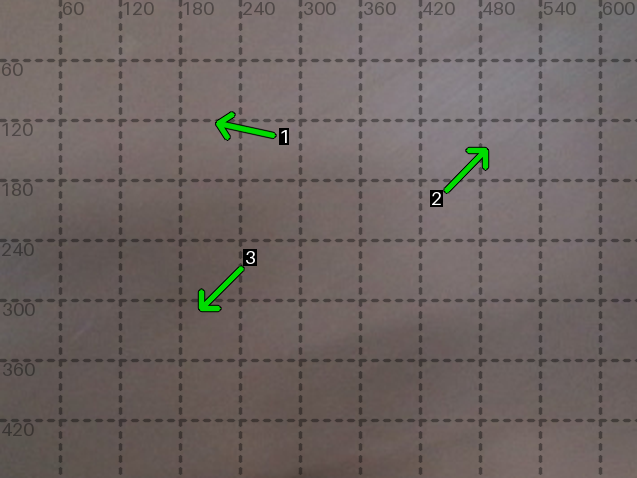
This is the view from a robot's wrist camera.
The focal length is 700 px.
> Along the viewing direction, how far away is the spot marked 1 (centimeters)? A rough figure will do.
The depth is 20 centimeters.
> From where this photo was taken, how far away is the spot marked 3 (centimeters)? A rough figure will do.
Roughly 21 centimeters.
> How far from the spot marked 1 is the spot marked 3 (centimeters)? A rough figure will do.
Roughly 5 centimeters in a straight line.
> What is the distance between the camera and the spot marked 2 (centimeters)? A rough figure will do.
Looks like 20 centimeters.
